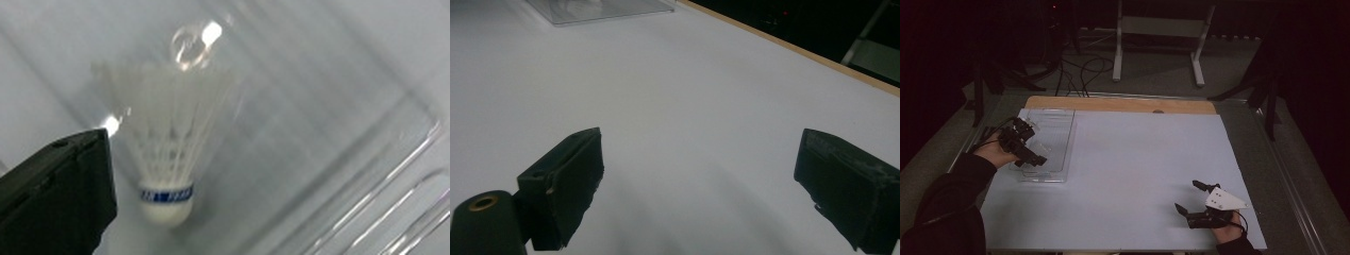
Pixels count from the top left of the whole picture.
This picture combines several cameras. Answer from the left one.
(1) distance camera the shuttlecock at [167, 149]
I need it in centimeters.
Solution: 19.9cm or so.
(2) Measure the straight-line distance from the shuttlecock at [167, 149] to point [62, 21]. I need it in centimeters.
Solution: Approximately 9.6cm.
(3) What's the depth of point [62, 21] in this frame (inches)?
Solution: The camera is 8.7in from point [62, 21].
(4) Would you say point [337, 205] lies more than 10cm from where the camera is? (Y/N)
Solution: Y.
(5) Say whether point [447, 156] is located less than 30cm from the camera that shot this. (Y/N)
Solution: Y.
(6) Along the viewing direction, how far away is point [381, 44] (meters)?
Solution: About 0.196m.
